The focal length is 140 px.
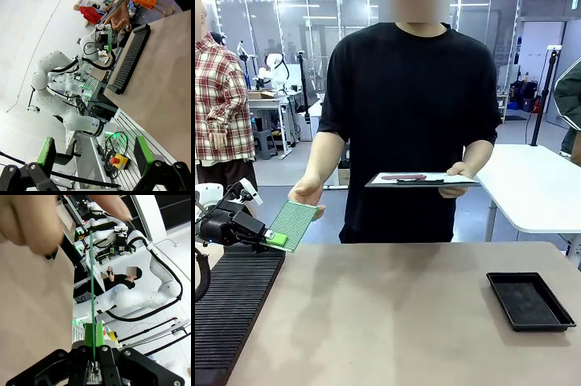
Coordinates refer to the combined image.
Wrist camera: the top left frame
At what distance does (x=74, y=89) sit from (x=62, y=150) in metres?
2.451

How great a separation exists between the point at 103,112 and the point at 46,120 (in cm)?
317.0

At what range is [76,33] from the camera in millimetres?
4778

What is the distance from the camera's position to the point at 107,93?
107.7 centimetres

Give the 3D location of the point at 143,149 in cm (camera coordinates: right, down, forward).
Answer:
(4.3, 4.8, 11.6)

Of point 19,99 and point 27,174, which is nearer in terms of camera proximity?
point 27,174

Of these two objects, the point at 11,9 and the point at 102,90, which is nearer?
the point at 102,90

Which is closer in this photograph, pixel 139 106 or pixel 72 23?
pixel 139 106

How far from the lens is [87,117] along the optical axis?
3.191ft

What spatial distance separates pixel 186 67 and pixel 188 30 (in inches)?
7.14

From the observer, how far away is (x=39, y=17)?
4282mm

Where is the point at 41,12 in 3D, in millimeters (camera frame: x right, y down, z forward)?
(-1870, -2980, 4247)

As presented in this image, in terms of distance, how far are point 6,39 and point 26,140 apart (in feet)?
11.772

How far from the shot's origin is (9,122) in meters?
3.617

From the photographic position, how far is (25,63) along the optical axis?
4603mm

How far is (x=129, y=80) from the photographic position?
2.720 feet

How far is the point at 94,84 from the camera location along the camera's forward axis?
2.234 m
